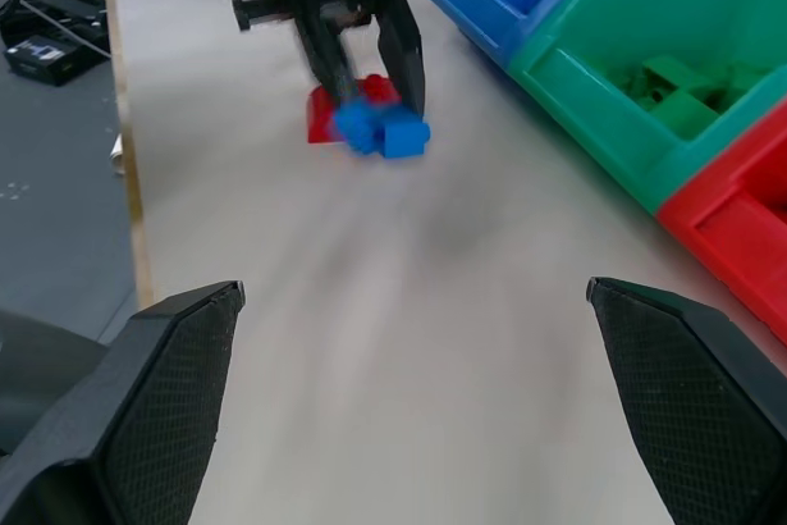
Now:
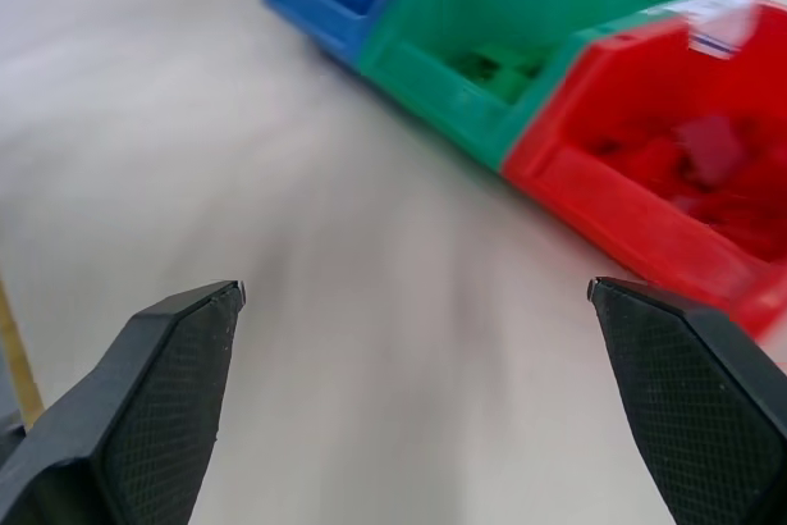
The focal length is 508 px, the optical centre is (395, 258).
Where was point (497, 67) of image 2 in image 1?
[670, 87]
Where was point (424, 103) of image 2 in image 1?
[578, 121]
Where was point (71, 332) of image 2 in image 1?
hidden
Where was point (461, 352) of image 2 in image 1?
[573, 418]
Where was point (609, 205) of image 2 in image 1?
out of view
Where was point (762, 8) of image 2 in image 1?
out of view
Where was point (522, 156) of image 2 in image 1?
[686, 203]
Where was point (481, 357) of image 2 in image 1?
[596, 429]
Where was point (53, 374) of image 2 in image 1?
hidden
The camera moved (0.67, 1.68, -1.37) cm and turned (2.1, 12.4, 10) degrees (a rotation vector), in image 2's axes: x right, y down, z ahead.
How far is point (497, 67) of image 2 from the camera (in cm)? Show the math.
Same point in image 1: (670, 87)
Lens distortion: small
Corrected for the turn = (670, 87) rotated by (-2.1, -12.4, -10) degrees = (511, 88)
Disparity in y = 88 - 67 = 21 px
Pixels from centre = 88 - 258 = -170 px
Depth = (focal length × move down - pixels from centre × move ahead) / disparity = (508 × 1.68 - (-170) × (-1.37)) / 21 = (853.44 - 232.9) / 21 = 620.54 / 21 = 29.5 cm
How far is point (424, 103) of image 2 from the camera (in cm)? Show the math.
Same point in image 1: (578, 121)
Lens distortion: small
Corrected for the turn = (578, 121) rotated by (-2.1, -12.4, -10) degrees = (437, 128)
Disparity in y = 128 - 103 = 25 px
Pixels from centre = 128 - 258 = -130 px
Depth = (focal length × move down - pixels from centre × move ahead) / disparity = (508 × 1.68 - (-130) × (-1.37)) / 25 = (853.44 - 178.1) / 25 = 675.34 / 25 = 27.0 cm
